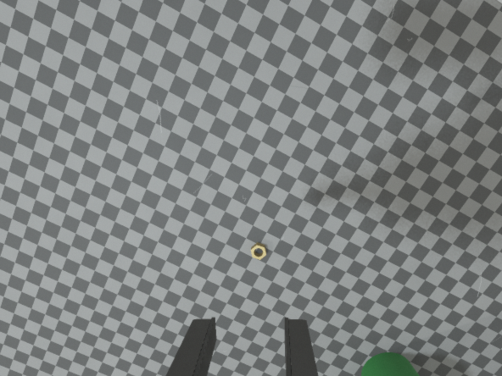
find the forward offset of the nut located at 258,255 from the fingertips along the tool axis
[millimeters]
Roughly 160 mm.

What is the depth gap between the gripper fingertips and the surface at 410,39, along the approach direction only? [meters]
0.165 m from the fingertips.

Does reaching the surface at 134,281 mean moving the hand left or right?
My answer: left.

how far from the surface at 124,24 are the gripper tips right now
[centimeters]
Something like 24.4 cm.

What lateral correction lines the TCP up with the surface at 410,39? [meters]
0.113 m right to line up with the surface at 410,39.

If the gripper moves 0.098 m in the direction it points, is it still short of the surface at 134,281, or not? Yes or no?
yes

